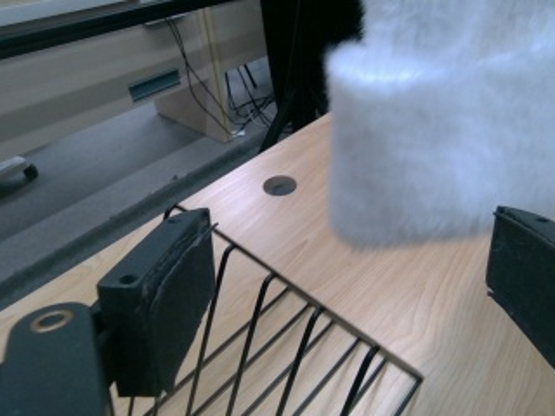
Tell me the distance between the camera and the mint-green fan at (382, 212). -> I can't find the mint-green fan in this picture.
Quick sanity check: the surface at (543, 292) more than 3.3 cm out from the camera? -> yes
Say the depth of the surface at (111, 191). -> 159 cm
